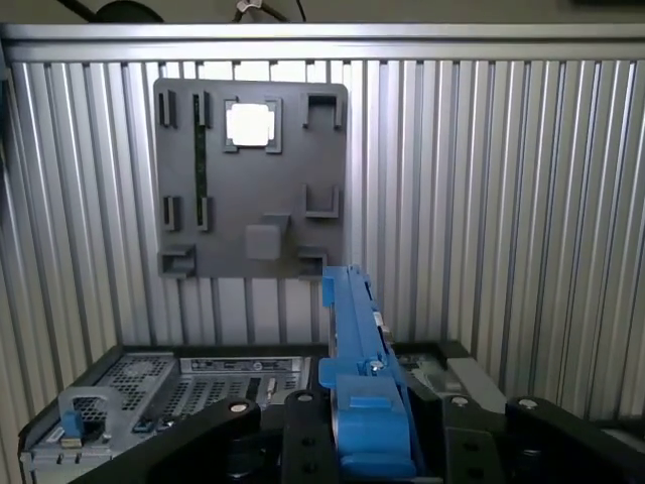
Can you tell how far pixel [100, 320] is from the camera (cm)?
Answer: That's 46 cm.
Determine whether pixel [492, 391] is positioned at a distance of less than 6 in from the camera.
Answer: No.
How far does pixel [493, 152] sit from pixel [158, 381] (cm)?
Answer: About 44 cm apart.
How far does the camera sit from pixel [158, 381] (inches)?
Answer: It's 16 in away.
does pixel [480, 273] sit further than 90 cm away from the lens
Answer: No.
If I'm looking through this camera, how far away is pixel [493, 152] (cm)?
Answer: Close to 46 cm.
